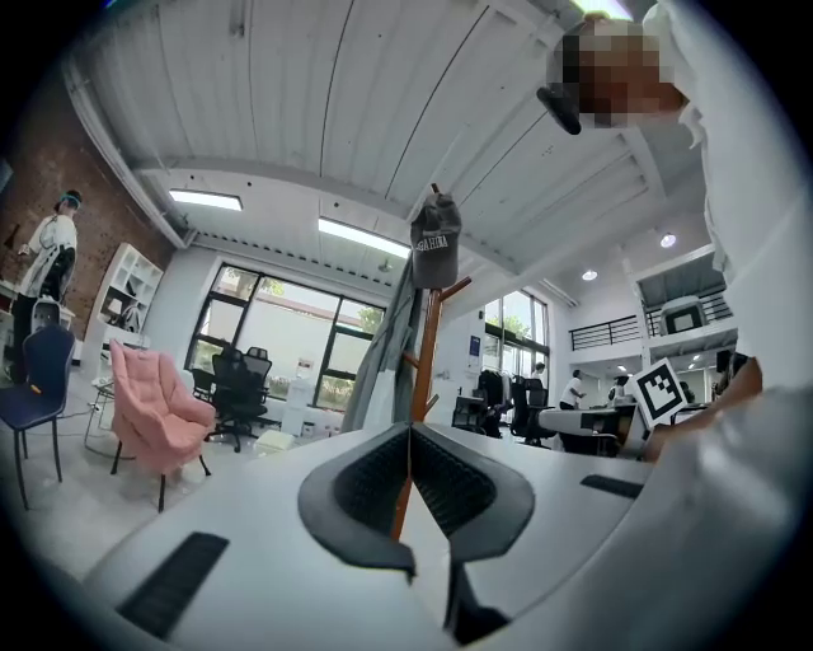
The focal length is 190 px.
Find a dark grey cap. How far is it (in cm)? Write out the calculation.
Position in the image: (437, 248)
Endpoints: (410, 237), (459, 237)
Size in pixels = 459 − 410 = 49 px
Physical size ≈ 12.3 cm
Depth = focal length × physical size ÷ size in pixels = 190 × 12.3 ÷ 49 = 47.7 cm
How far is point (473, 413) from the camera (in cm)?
431.1
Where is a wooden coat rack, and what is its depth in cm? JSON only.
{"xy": [421, 361], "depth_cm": 42.8}
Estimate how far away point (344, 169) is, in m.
1.550
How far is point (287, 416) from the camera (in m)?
2.482
